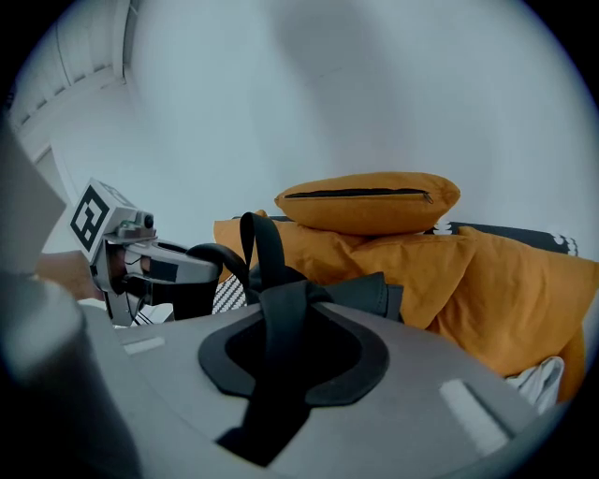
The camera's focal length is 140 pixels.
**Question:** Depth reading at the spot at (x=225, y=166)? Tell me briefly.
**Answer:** In camera coordinates, the spot at (x=225, y=166) has a depth of 56.7 cm.

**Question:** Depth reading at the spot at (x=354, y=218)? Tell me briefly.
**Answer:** In camera coordinates, the spot at (x=354, y=218) has a depth of 24.8 cm.

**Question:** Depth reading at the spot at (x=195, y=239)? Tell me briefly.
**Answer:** In camera coordinates, the spot at (x=195, y=239) has a depth of 103.8 cm.

